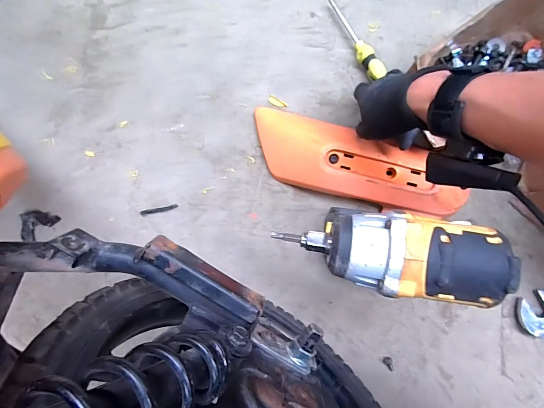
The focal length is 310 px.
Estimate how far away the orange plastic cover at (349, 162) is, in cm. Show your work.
Opposite edges: (258, 138), (469, 195)
Actual size ~ 31.8 cm
Apparent size = sqrt((469 - 258)**2 + (195 - 138)**2) = 219 px
Distance = focal length * actual size / apparent size = 310 * 31.8 / 219 = 45.0 cm
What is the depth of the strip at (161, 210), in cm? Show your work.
Opposite edges: (140, 213), (178, 206)
Actual size ~ 6.3 cm
Apparent size = sqrt((178 - 140)**2 + (213 - 206)**2) = 39 px
Distance = focal length * actual size / apparent size = 310 * 6.3 / 39 = 50.1 cm
